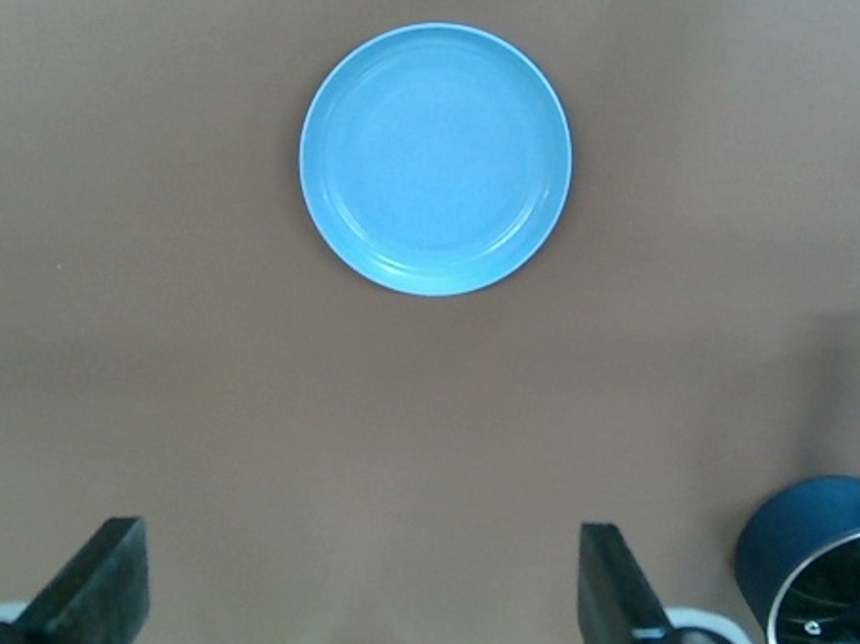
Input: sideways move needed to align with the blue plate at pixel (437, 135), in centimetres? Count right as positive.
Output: 2.9
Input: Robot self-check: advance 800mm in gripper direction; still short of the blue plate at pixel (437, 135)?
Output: No
